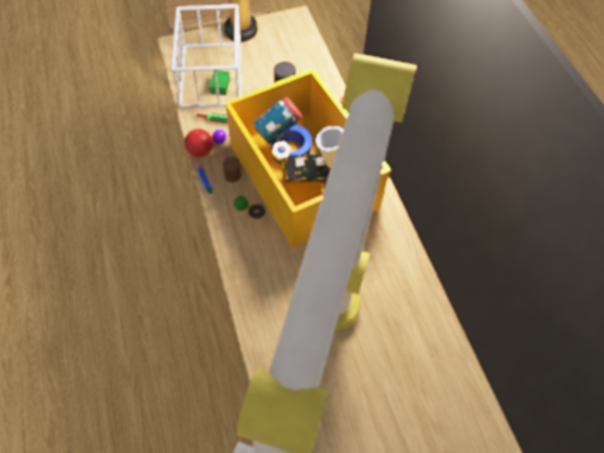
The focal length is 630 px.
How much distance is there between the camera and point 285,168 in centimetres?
160.6

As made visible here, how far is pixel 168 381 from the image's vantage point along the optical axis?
2.253 meters

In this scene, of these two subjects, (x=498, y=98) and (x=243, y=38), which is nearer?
(x=498, y=98)

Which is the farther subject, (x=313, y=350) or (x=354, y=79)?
(x=354, y=79)

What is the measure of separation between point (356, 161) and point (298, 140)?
854 millimetres

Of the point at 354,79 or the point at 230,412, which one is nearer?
the point at 354,79

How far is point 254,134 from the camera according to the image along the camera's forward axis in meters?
1.765

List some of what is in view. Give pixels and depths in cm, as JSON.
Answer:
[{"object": "jar", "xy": [277, 120], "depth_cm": 162.7}, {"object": "box", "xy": [305, 168], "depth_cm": 160.3}]

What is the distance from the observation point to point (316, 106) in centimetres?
174.2

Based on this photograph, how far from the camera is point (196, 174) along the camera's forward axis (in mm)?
1698

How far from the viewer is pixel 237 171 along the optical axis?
1.656 metres

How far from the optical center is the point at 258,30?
2002mm

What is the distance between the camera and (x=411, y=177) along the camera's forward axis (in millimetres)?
2206

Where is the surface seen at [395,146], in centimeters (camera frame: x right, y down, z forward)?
(33.3, -28.8, 227.4)

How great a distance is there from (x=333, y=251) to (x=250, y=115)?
2.979 feet

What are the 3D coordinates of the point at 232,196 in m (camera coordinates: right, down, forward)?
(-0.187, -0.079, 1.662)

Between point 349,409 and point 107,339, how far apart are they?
1.264 m

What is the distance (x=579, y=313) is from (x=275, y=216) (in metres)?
0.729
